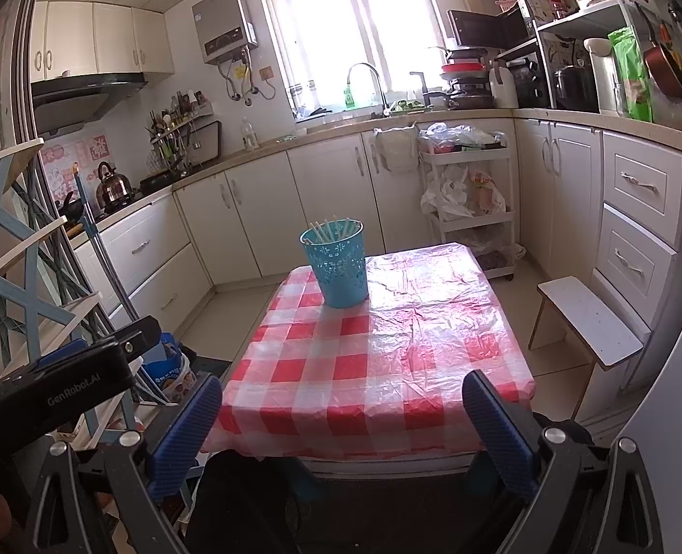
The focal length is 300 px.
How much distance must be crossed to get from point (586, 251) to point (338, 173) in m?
1.131

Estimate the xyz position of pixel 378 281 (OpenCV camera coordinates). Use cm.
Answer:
(9.1, 1.0, 70.9)

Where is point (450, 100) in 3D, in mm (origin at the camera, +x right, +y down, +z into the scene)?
(519, -852, 1172)

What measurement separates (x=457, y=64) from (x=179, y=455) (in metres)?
1.740

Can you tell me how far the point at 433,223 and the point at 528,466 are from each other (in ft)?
4.493

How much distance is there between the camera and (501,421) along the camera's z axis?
0.081m

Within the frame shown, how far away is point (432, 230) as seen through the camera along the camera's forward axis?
139.4 cm

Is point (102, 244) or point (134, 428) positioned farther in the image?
point (102, 244)

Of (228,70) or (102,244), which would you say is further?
(228,70)

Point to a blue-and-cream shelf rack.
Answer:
(18, 241)

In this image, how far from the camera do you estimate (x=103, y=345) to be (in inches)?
3.73

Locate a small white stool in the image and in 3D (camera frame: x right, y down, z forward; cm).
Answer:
(591, 323), at (67.8, 11.3, 58.1)

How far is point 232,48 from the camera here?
1.375m

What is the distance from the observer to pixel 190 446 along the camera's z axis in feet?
0.267

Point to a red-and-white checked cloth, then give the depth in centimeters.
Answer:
(379, 356), 48.5 centimeters

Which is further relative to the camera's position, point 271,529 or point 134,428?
point 134,428

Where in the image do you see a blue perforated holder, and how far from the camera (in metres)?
(338, 269), 0.588 metres

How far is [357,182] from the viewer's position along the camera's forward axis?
1.396 metres

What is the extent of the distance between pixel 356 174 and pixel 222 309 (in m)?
1.083

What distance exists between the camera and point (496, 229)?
1219mm

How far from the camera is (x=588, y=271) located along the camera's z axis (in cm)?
74.9
